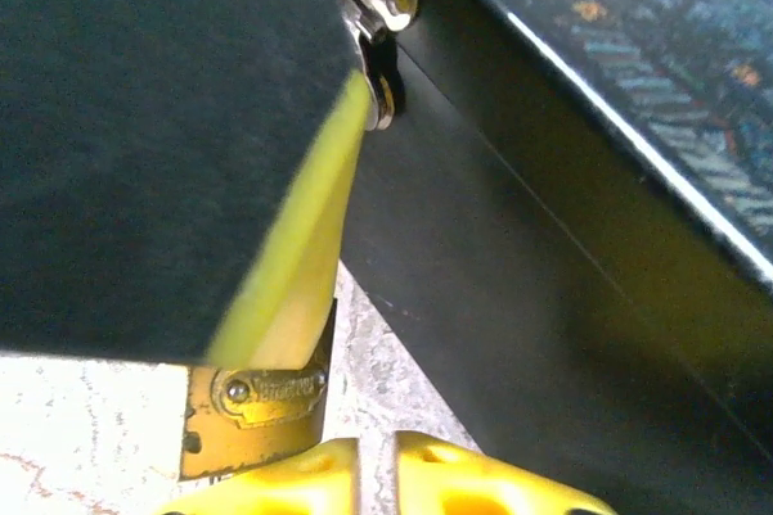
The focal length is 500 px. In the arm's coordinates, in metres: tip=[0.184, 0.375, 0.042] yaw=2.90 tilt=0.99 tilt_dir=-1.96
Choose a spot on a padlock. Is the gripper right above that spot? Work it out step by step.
Padlock: pixel (252, 410)
Where the gripper would land: (354, 478)
Error right in the picture ≈ -0.024 m
Error up in the picture ≈ 0.001 m
Picture right, in the arm's axes = (cos(yaw), sin(yaw)) = (cos(2.90), sin(2.90)) = (-0.971, 0.239)
Picture up, in the arm's axes = (-sin(yaw), cos(yaw)) = (-0.239, -0.971)
Move = error right · picture right + error up · picture up = -0.024 · (-0.971, 0.239) + 0.001 · (-0.239, -0.971) = (0.023, -0.007) m
New position = tip + move = (0.184, 0.375) + (0.023, -0.007) = (0.207, 0.368) m
Distance to move = √(0.023² + (-0.007)²) = 0.024 m
Lined up (within 0.02 m)? 0.024 ≥ 0.02, so no
